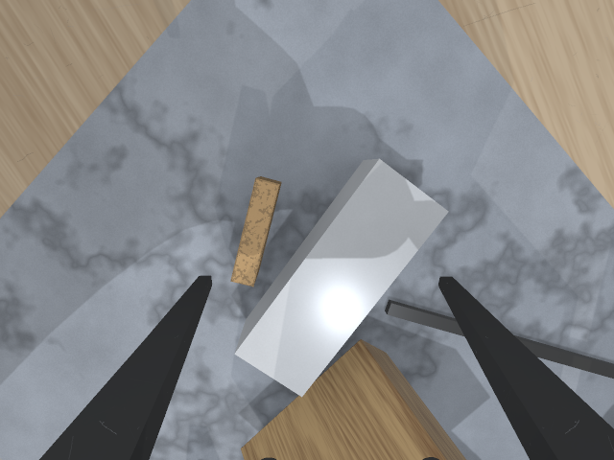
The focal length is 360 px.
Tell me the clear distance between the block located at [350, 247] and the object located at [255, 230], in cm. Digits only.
1.1
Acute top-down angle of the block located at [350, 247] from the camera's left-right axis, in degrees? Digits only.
54
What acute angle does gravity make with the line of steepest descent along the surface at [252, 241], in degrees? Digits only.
90
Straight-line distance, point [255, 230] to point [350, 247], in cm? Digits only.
5.1
